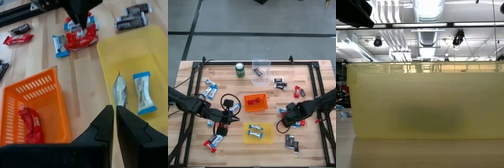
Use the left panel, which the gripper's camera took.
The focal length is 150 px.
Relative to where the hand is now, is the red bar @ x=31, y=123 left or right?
left
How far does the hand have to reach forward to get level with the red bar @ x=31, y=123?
13.9 cm
